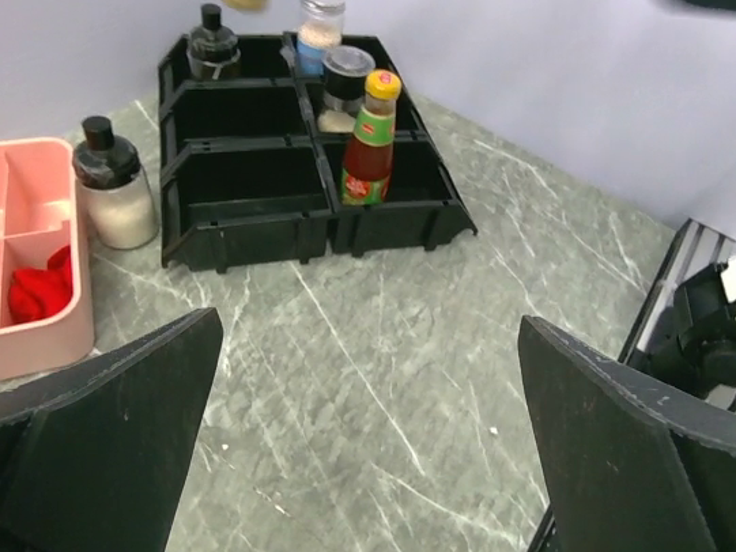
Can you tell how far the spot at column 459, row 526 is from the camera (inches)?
~17.6 inches
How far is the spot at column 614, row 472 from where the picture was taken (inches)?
~3.3 inches
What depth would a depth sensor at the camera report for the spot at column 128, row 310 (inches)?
~21.1 inches
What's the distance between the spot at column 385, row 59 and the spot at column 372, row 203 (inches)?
~14.0 inches
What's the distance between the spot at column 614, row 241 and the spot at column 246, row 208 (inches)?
~18.7 inches
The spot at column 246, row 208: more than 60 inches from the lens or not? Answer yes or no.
no
